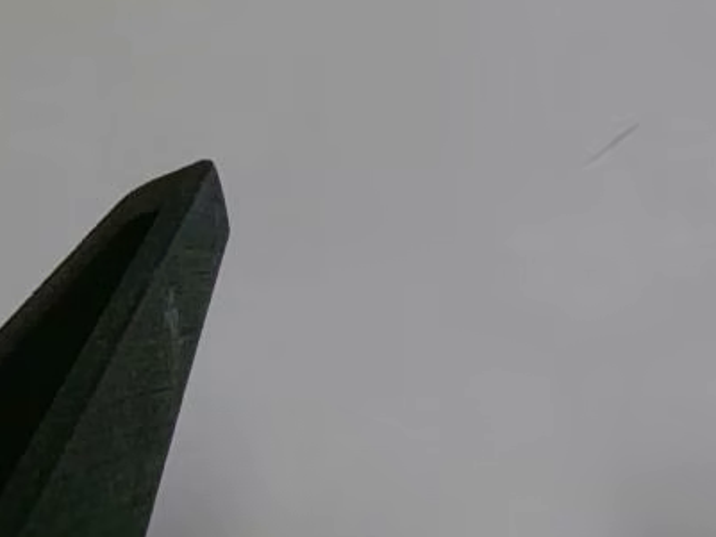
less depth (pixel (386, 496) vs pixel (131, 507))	Pixel (131, 507)
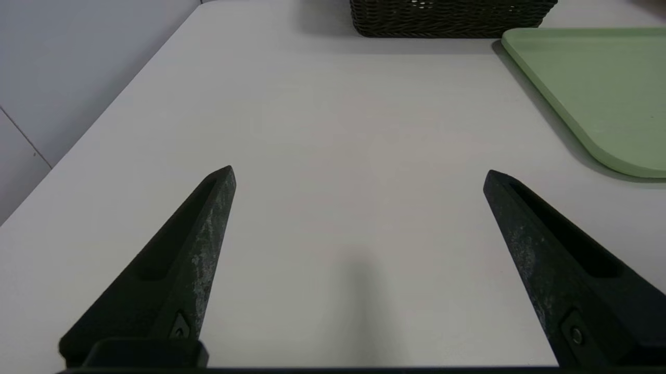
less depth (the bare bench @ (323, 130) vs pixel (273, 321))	Pixel (273, 321)
